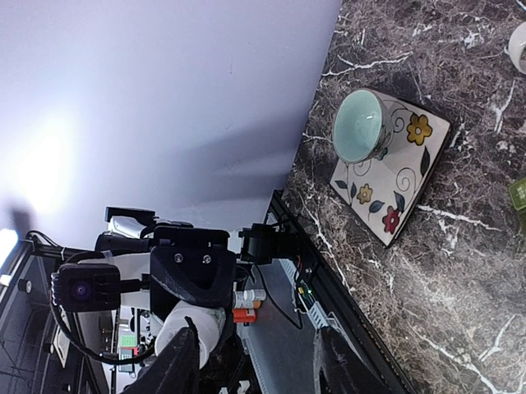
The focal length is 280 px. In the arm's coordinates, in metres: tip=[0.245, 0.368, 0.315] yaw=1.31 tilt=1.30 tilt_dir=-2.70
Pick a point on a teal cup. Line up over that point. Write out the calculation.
Teal cup: pixel (362, 129)
Going straight down, the gripper lands at: (515, 285)
Offset right in the picture ≈ -0.159 m
Offset up in the picture ≈ 0.273 m
Picture right, in the arm's axes = (cos(yaw), sin(yaw)) = (cos(1.31), sin(1.31)) = (0.258, 0.966)
Picture up, in the arm's axes = (-sin(yaw), cos(yaw)) = (-0.966, 0.258)
Move = offset right × picture right + offset up × picture up = -0.159 × (0.258, 0.966) + 0.273 × (-0.966, 0.258) = (-0.305, -0.083) m
Goal = tip + move = (0.245, 0.368) + (-0.305, -0.083) = (-0.060, 0.285) m
Distance to move = √((-0.305)² + (-0.083)²) = 0.316 m
Already lined up (within 0.02 m)? 0.316 ≥ 0.02, so no
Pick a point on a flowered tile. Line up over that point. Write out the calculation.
Flowered tile: pixel (380, 188)
Going straight down, the gripper lands at: (515, 285)
Offset right in the picture ≈ -0.179 m
Offset up in the picture ≈ 0.184 m
Picture right, in the arm's axes = (cos(yaw), sin(yaw)) = (cos(1.31), sin(1.31)) = (0.258, 0.966)
Picture up, in the arm's axes = (-sin(yaw), cos(yaw)) = (-0.966, 0.258)
Move = offset right × picture right + offset up × picture up = -0.179 × (0.258, 0.966) + 0.184 × (-0.966, 0.258) = (-0.224, -0.125) m
Goal = tip + move = (0.245, 0.368) + (-0.224, -0.125) = (0.021, 0.243) m
Distance to move = √((-0.224)² + (-0.125)²) = 0.257 m
Already lined up (within 0.02 m)? 0.257 ≥ 0.02, so no
